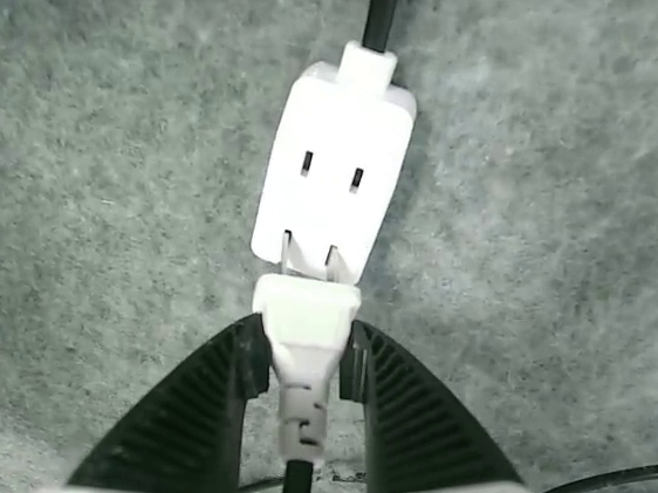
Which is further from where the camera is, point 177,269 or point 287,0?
point 177,269

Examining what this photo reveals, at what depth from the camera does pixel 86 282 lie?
179 millimetres

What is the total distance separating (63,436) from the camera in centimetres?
22.9

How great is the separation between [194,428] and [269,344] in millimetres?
34

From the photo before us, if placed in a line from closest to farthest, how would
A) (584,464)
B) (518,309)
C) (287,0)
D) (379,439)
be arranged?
1. (379,439)
2. (287,0)
3. (518,309)
4. (584,464)

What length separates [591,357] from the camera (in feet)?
0.47

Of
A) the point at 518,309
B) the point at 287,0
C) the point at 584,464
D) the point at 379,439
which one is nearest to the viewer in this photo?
the point at 379,439

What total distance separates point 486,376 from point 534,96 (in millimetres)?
82

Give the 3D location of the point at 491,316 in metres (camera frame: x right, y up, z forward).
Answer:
(0.045, -0.020, 0.146)

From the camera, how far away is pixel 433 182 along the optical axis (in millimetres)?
131

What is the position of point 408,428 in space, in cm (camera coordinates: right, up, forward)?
(1.4, -3.3, 9.5)

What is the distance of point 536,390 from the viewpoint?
0.15 metres

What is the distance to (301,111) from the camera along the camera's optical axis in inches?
4.70

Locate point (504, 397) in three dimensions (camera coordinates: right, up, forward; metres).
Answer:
(0.053, -0.046, 0.158)

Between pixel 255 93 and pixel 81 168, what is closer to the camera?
pixel 255 93

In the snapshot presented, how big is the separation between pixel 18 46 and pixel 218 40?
58mm

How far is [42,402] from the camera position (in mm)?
220

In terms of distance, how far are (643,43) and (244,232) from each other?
0.349ft

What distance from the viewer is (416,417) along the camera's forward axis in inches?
3.80

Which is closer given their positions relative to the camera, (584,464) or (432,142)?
(432,142)

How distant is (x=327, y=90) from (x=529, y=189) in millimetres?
53

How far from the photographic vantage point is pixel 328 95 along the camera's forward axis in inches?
4.58

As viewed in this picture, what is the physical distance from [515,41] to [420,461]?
86 millimetres
